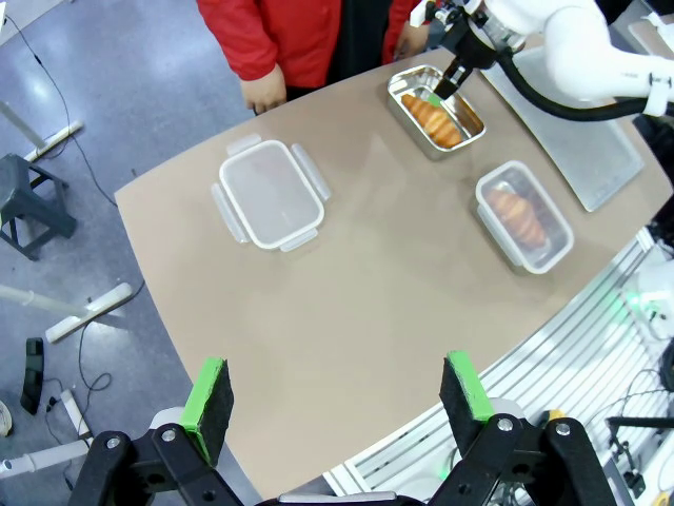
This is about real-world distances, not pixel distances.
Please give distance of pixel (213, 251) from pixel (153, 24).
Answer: approx. 204 cm
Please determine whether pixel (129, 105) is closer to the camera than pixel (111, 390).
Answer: no
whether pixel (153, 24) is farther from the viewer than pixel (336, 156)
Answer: yes
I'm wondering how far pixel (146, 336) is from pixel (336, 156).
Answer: approx. 117 cm
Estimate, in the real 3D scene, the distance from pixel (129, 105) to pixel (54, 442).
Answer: approx. 166 cm
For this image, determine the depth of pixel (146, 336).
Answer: approx. 139 cm
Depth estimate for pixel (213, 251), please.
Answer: approx. 61 cm
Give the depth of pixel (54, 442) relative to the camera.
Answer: approx. 123 cm
